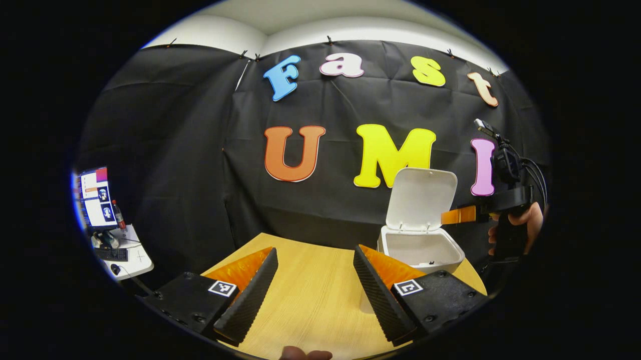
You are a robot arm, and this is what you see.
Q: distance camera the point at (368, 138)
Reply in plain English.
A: About 63.4 cm from the camera.
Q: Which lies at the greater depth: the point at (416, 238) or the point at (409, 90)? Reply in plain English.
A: The point at (409, 90) is the farther one.
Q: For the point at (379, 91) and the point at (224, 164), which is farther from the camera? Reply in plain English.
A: Probably the point at (224, 164).
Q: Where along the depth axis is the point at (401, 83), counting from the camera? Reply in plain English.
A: 54.7 cm, roughly.
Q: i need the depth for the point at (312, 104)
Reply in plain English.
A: 67.6 cm or so.
